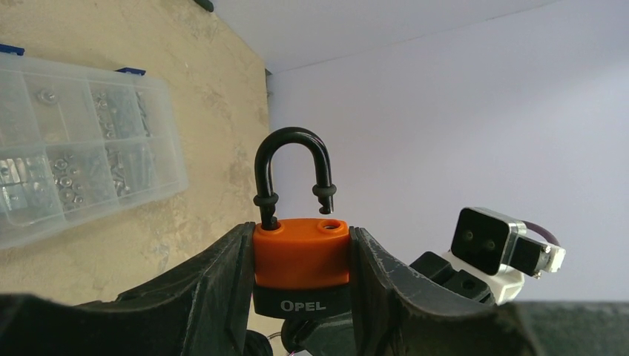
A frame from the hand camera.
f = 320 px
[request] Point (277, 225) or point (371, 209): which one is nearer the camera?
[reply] point (277, 225)
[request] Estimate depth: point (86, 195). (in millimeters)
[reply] 273 mm
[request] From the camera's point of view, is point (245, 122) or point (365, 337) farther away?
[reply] point (245, 122)
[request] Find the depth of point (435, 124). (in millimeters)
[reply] 699 mm
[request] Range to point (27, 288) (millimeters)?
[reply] 256 mm
